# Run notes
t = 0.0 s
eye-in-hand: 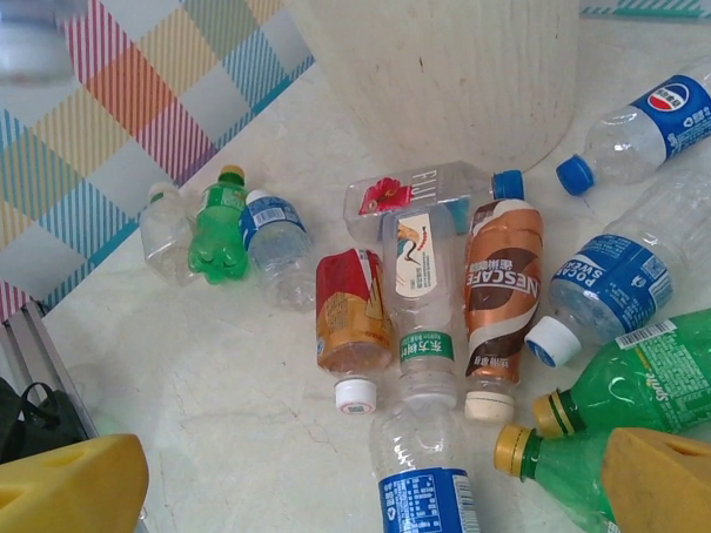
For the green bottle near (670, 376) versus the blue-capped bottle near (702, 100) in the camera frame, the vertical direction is down.
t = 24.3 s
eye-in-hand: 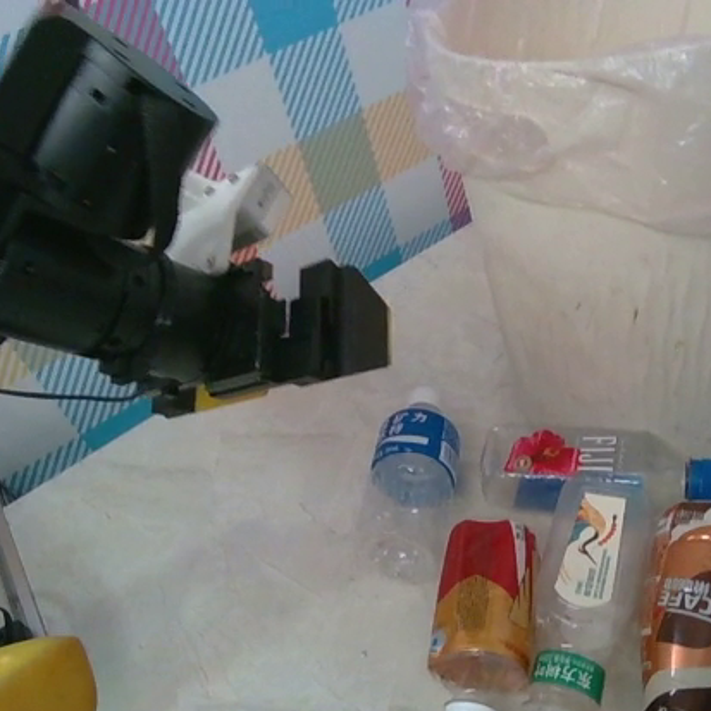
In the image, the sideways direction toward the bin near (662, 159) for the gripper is right.
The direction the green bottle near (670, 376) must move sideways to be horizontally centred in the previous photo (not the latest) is left.
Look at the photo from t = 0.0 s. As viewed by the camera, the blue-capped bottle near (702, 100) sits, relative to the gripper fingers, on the right.
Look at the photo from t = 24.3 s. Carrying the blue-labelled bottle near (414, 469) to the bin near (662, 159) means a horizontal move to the right in the frame.
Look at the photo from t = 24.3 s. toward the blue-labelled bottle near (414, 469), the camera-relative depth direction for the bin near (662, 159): farther
